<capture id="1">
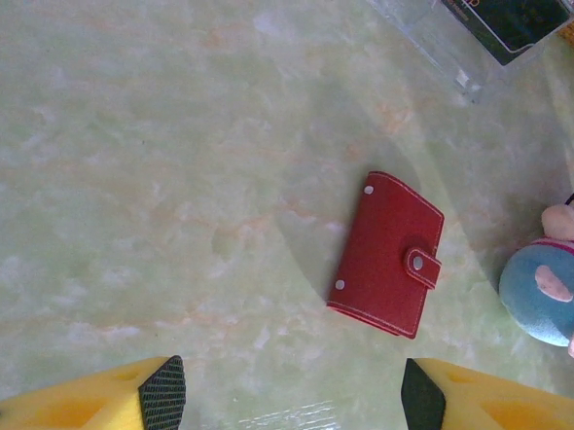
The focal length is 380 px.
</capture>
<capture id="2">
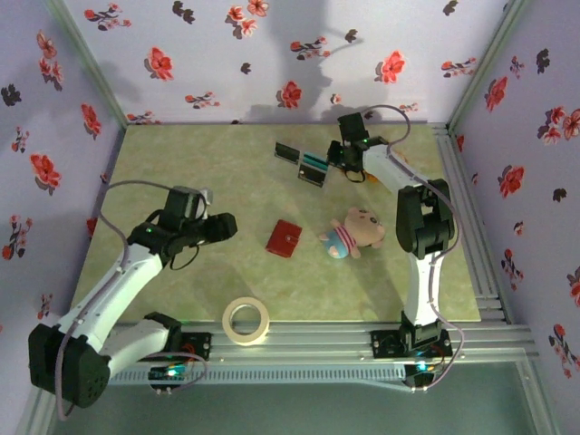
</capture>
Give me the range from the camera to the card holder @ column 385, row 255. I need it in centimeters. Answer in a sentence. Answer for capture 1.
I'd estimate 26.9cm.
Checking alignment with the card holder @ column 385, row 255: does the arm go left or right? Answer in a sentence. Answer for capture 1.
I'm going with right.
